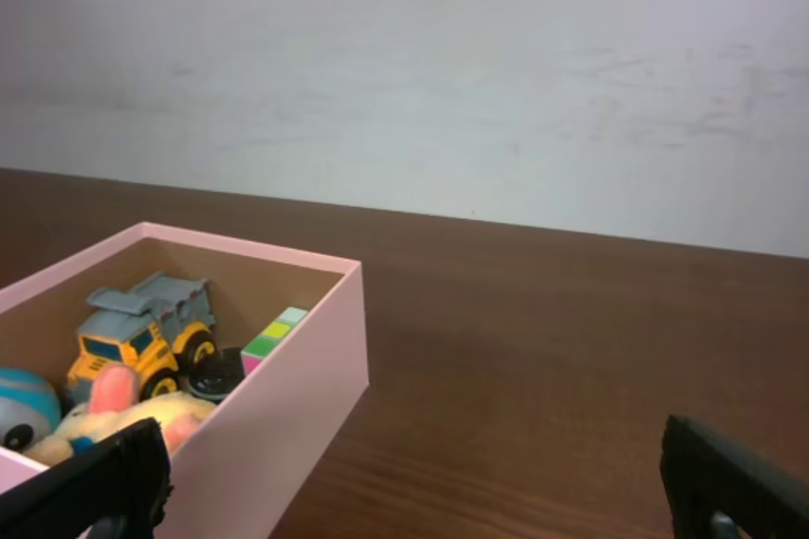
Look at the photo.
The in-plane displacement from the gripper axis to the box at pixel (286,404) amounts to 0.060 metres left and 0.098 metres down.
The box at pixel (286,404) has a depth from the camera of 0.251 metres.
